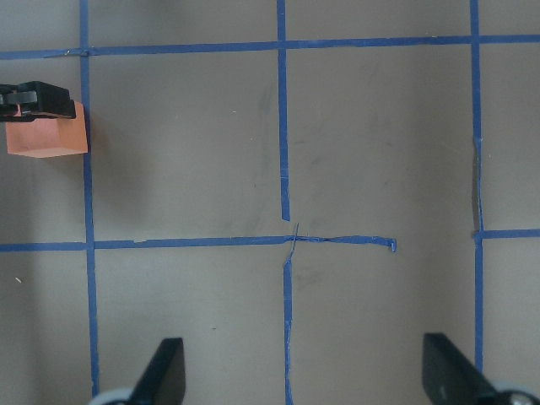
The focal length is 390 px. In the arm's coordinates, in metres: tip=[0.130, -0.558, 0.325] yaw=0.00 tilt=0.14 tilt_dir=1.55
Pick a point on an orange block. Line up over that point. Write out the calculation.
Orange block: at (44, 137)
Spot straight below the gripper: (283, 259)
Error right in the picture ~ -0.256 m
Error up in the picture ~ 0.145 m
Picture right, in the arm's axes = (cos(yaw), sin(yaw)) = (cos(0.00), sin(0.00)) = (1.000, 0.000)
Picture up, in the arm's axes = (-sin(yaw), cos(yaw)) = (0.000, 1.000)
Move = error right * picture right + error up * picture up = -0.256 * (1.000, 0.000) + 0.145 * (0.000, 1.000) = (-0.256, 0.145) m
Goal = tip + move = (0.130, -0.558) + (-0.256, 0.145) = (-0.126, -0.413) m
Distance to move = sqrt((-0.256)**2 + 0.145**2) = 0.294 m
Lined up already (within 0.02 m)? 0.294 >= 0.02, so no
